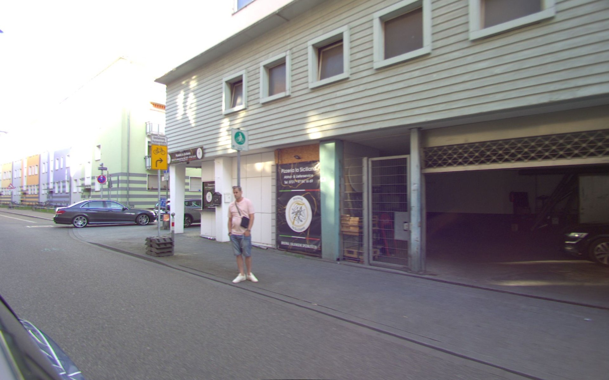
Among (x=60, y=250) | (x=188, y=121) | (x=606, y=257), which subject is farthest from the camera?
(x=188, y=121)

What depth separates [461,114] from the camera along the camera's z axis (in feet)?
19.3

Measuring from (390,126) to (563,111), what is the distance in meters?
2.90

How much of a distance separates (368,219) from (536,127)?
11.8ft

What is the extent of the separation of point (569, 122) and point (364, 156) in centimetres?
373

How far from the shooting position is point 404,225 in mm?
6894

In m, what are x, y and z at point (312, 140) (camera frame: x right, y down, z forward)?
(0.35, -1.25, 8.32)

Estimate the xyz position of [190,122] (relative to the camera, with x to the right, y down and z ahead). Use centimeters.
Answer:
(-416, -249, 1211)

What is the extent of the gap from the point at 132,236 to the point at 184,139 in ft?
14.4

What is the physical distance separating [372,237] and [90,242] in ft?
31.1

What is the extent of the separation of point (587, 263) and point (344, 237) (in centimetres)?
564

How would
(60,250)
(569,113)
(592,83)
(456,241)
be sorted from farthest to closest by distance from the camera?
(456,241), (60,250), (569,113), (592,83)

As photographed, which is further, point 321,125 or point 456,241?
point 456,241

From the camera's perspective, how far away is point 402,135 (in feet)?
25.7

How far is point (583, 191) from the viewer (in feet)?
40.9

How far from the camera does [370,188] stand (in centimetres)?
740

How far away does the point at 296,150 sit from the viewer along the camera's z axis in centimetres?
914

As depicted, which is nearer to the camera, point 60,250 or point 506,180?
point 60,250

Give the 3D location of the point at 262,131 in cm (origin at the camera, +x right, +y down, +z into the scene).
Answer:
(-110, -163, 931)

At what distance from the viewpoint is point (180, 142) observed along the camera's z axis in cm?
1260

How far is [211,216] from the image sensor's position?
12.1m

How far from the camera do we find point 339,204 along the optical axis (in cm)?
790
